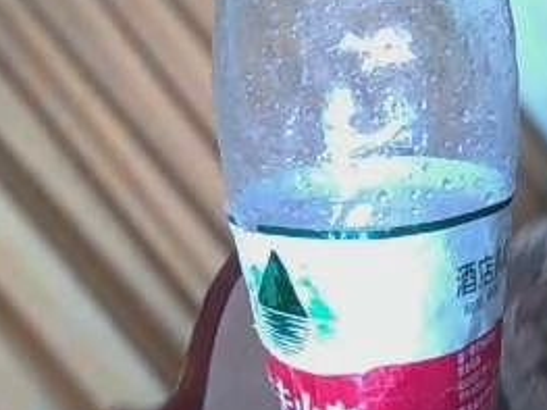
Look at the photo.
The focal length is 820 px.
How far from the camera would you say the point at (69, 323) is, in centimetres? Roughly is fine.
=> 209 cm
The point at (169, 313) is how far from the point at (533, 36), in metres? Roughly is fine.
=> 1.26 m
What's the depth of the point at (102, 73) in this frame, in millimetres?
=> 2436 mm
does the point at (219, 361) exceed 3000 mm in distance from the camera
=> No
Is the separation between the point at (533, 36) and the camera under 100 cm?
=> No
